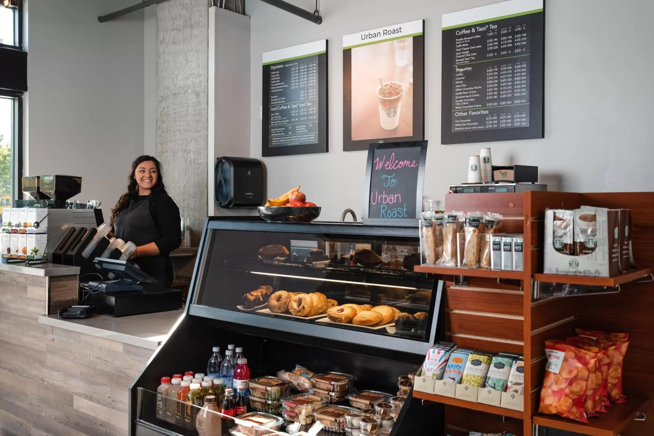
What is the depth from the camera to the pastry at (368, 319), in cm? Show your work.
Edges: (352, 319), (382, 318)
True size parallel to the image plane: about 11.2 cm
Size in pixels = sqrt((382 - 352)^2 + (319 - 318)^2) = 30 px
Focal length: about 570 px
Distance from the camera = focal length * true size / size in pixels = 570 * 11.2 / 30 = 212.8 cm
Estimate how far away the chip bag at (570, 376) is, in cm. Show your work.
Edges: (571, 345), (562, 417)
True size parallel to the image plane: about 20.2 cm
Size in pixels = sqrt((571 - 562)^2 + (417 - 345)^2) = 73 px
Distance from the camera = focal length * true size / size in pixels = 570 * 20.2 / 73 = 157.7 cm
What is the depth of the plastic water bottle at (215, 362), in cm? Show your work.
Edges: (218, 346), (212, 376)
True size parallel to the image plane: about 14.2 cm
Size in pixels = sqrt((218 - 212)^2 + (376 - 346)^2) = 31 px
Distance from the camera = focal length * true size / size in pixels = 570 * 14.2 / 31 = 261.1 cm
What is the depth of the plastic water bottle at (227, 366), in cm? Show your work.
Edges: (232, 349), (226, 387)
True size parallel to the image plane: about 17.2 cm
Size in pixels = sqrt((232 - 226)^2 + (387 - 349)^2) = 38 px
Distance from the camera = focal length * true size / size in pixels = 570 * 17.2 / 38 = 258.0 cm
